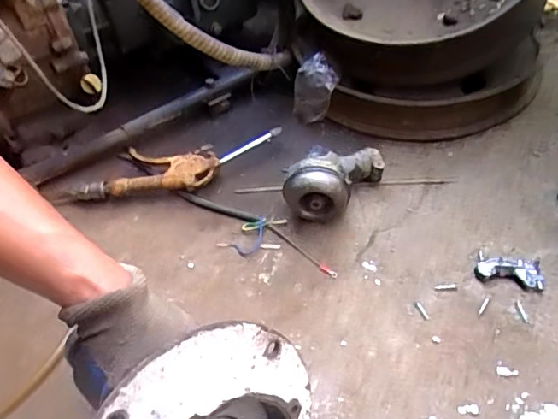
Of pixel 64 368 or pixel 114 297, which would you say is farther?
pixel 64 368

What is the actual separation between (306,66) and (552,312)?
43.5 centimetres

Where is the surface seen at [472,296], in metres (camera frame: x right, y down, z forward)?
(0.196, 0.088, 0.511)

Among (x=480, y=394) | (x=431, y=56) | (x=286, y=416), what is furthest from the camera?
(x=431, y=56)

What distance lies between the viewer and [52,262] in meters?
0.328

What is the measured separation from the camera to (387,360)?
1.579 ft

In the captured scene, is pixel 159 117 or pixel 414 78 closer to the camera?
pixel 414 78

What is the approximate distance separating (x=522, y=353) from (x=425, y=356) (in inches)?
3.51

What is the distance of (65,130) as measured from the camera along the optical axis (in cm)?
74.4

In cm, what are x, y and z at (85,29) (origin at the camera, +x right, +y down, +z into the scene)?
(-26.1, -24.4, 71.0)

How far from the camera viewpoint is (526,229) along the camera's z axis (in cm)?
55.8

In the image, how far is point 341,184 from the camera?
56.0cm

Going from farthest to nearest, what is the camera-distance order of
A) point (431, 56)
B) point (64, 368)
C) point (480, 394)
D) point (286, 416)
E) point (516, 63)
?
1. point (516, 63)
2. point (431, 56)
3. point (64, 368)
4. point (480, 394)
5. point (286, 416)

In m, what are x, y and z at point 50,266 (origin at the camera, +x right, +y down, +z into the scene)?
(-0.142, 0.035, 0.327)

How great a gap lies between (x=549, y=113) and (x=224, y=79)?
0.458 m

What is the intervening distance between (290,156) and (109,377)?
43.2cm

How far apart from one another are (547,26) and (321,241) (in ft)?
1.733

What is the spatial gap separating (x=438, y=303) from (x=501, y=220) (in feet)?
0.452

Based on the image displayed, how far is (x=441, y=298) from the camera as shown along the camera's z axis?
1.690 feet

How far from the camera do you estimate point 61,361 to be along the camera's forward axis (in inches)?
20.96

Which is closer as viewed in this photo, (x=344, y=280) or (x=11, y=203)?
(x=11, y=203)

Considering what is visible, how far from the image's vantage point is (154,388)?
0.288m

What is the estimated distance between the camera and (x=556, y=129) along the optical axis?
653mm
